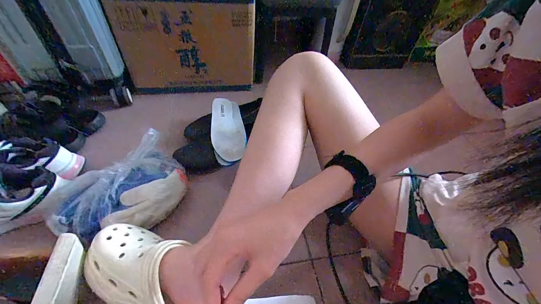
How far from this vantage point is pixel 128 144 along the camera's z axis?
764 mm

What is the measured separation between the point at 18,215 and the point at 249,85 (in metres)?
0.691

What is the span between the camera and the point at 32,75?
61.5 centimetres

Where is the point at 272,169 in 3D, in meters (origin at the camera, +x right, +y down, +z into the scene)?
(0.003, 0.032, 0.427)

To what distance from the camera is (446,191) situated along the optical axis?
1.217 ft

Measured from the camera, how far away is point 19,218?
46.4 cm

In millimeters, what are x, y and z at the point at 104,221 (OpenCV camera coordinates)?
(-293, 123, 427)

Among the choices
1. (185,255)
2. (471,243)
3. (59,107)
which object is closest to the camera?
(471,243)

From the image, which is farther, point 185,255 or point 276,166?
point 276,166

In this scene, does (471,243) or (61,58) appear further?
(61,58)

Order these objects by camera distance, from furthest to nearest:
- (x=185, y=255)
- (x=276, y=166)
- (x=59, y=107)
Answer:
(x=59, y=107)
(x=276, y=166)
(x=185, y=255)

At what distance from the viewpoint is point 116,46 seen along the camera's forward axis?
659mm

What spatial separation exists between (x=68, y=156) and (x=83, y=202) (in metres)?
0.179

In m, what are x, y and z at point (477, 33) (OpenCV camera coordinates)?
(0.193, -0.110, 0.225)

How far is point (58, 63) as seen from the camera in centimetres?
62.7

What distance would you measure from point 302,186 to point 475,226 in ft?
0.707

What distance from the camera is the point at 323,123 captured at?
0.457 m

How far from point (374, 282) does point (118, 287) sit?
0.401 m

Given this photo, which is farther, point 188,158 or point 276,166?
point 188,158

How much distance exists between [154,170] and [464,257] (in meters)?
0.513

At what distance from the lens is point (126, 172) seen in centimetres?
47.6

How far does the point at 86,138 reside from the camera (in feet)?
2.335

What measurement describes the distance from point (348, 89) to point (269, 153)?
7.44 inches
